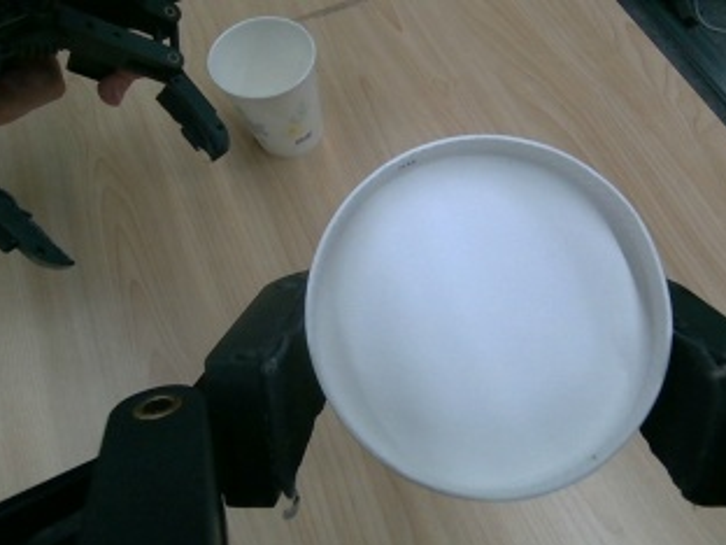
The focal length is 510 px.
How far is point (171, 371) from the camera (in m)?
0.339
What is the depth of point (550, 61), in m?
0.440
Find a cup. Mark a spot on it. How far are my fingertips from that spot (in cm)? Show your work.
Where the fingertips would meet: pixel (466, 317), depth ~ 11.2 cm
Cup: pixel (261, 52), depth ~ 36.7 cm
Forward = object depth - fingertip depth = 36.7 - 11.2 = 25.5 cm
Right of the fingertips ~ -12.9 cm
Down from the fingertips ~ -17.5 cm
Distance = sqrt(forward**2 + right**2 + down**2) = sqrt(25.5**2 + (-12.9)**2 + (-17.5)**2) = 33.5 cm
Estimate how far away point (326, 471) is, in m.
0.316
